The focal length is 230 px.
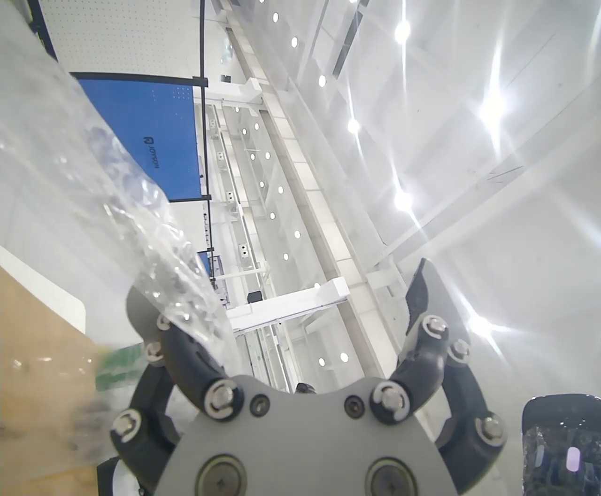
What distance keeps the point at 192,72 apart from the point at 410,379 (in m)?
2.455

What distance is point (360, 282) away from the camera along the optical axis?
5757mm

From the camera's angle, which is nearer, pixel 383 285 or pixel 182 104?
pixel 182 104

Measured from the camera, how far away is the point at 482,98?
319.5 cm

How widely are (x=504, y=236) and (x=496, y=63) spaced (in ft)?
8.447

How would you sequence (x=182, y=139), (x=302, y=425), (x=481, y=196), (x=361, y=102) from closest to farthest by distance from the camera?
(x=302, y=425) → (x=182, y=139) → (x=481, y=196) → (x=361, y=102)

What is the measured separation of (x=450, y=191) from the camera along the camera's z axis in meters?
3.923

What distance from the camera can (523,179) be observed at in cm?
294.4

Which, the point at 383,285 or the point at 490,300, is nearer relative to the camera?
the point at 490,300

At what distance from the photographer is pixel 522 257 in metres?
3.182

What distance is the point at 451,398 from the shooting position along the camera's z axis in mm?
72

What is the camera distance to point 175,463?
49 millimetres

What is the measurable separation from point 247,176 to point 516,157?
7632 mm

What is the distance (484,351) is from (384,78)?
5586 millimetres

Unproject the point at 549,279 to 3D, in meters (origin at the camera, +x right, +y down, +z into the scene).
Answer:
(3.401, 0.443, 2.901)

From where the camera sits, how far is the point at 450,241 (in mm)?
4006

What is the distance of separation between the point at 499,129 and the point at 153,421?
4.581 metres

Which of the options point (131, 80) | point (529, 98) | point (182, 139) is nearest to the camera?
point (131, 80)

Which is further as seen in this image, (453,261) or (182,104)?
(453,261)

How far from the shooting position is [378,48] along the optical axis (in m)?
4.401

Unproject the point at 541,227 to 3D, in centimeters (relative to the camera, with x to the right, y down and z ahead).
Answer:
(327.3, -28.3, 291.0)

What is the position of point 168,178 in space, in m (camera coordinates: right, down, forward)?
(-1.599, -0.800, 2.533)

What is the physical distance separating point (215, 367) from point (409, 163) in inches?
203.03
